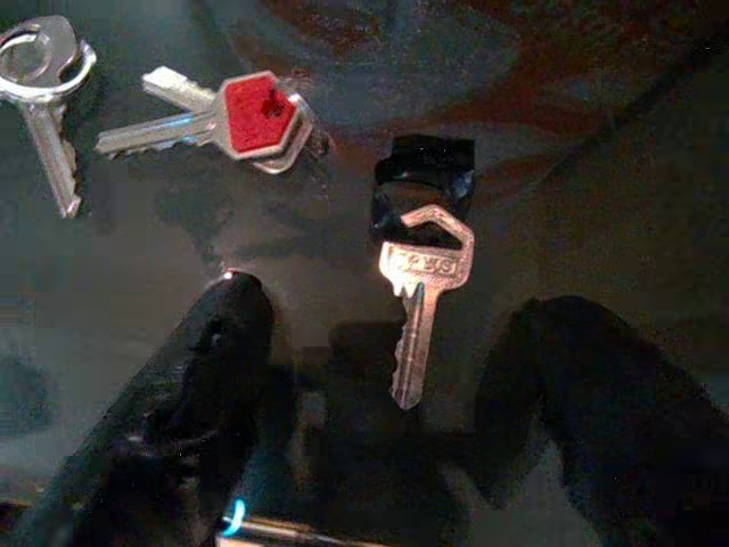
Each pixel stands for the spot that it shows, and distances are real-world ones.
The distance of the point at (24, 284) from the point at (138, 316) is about 0.034 m.
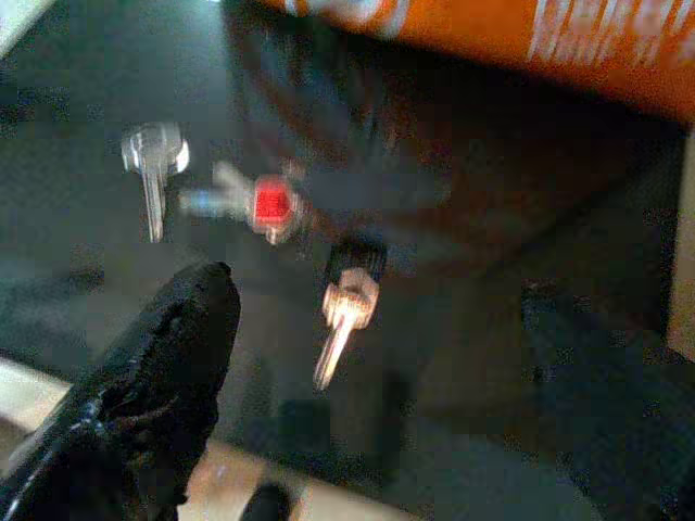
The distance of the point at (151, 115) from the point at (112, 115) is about 0.018 m.
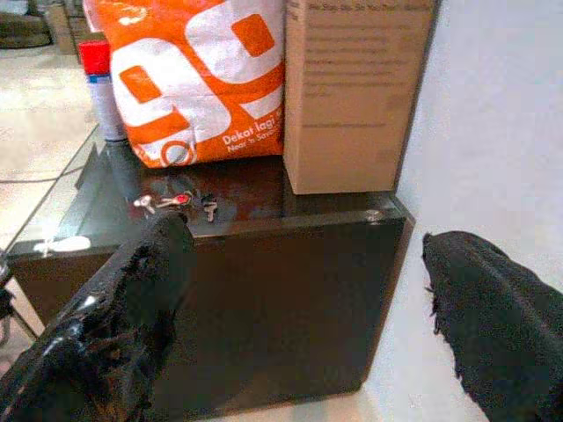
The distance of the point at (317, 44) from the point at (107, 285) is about 0.445 m.
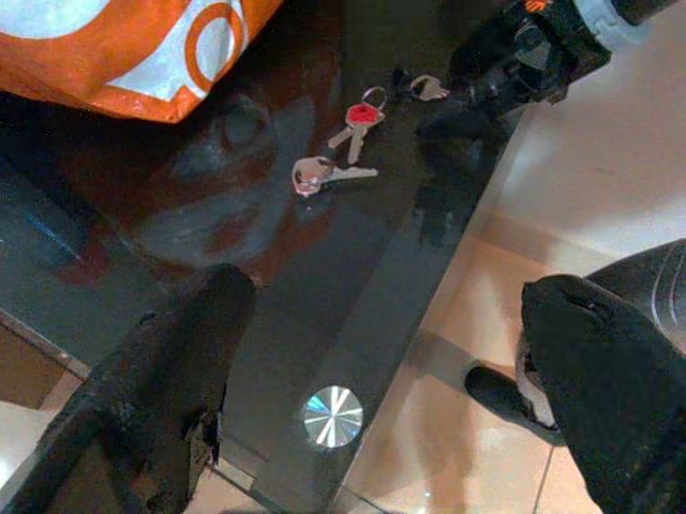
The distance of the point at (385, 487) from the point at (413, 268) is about 0.552 m.
